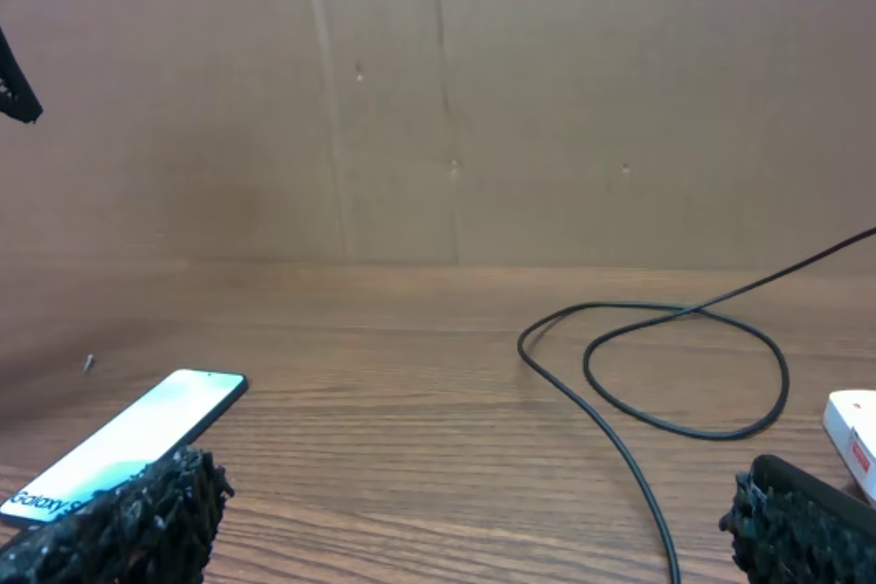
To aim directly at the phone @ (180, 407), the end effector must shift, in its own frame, down.
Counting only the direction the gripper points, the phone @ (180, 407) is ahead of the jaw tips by 26.2 cm.
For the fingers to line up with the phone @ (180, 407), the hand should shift 23.8 cm to the left.
